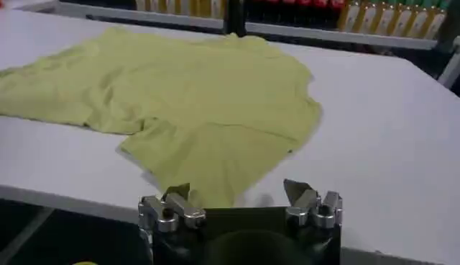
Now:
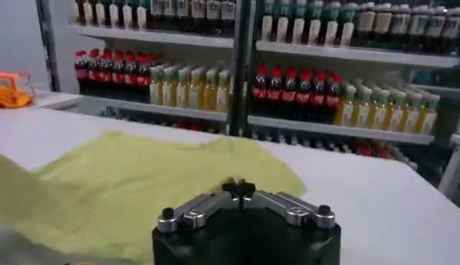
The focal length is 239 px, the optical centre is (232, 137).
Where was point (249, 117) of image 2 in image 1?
[247, 23]
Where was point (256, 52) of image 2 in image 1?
out of view
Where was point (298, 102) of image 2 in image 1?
[299, 5]
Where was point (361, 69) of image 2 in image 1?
out of view
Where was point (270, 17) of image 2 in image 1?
out of view
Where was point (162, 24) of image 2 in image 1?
out of view
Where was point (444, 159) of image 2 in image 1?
[441, 66]
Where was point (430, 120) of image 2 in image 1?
[437, 22]
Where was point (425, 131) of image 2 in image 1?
[430, 35]
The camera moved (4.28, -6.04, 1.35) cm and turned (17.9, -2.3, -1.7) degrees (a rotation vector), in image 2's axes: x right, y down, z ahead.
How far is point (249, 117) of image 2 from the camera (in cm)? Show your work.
In image 1: (247, 23)
Lens distortion: small
Corrected for the turn = (247, 23) rotated by (-17.9, 2.3, 1.7) degrees = (257, 105)
Shift in y = 105 - 117 = -12 px
Pixels from centre = 105 - 137 = -32 px
Depth = (focal length * move down - pixels from centre * move ahead) / shift = (239 * (-6.04) - (-32) * 1.35) / (-12) = (-1443.56 - (-43.2)) / (-12) = -1400.36 / (-12) = 116.7 cm
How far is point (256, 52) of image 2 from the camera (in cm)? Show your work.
In image 1: out of view, so can't triangulate
Estimated depth: about 112.8 cm
